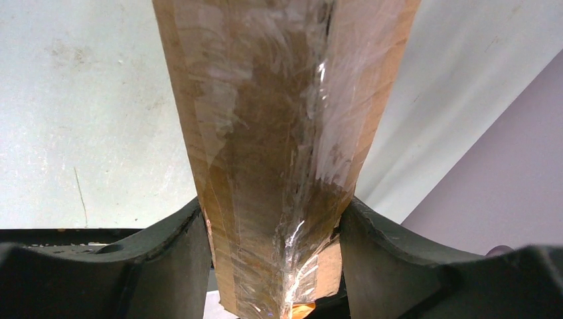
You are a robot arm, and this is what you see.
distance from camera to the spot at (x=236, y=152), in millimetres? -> 91
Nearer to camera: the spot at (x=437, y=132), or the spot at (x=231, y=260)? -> spot at (x=231, y=260)
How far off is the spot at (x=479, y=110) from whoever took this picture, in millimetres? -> 537
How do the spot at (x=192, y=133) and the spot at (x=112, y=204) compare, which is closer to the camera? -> spot at (x=192, y=133)
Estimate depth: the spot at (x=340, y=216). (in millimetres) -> 131
